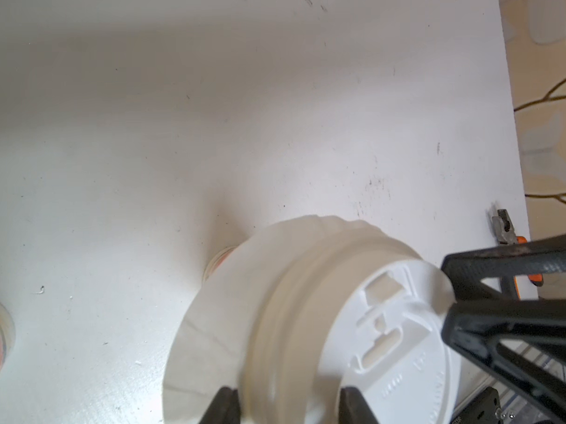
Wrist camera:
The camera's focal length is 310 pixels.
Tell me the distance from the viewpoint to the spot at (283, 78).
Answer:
288 mm
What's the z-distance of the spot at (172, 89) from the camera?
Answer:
247 mm
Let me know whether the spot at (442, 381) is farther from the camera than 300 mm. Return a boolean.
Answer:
False
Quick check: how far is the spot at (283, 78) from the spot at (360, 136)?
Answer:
97 mm
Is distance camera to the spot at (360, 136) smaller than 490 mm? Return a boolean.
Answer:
True
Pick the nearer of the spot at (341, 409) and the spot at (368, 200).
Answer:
The spot at (341, 409)
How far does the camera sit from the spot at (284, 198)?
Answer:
289 mm
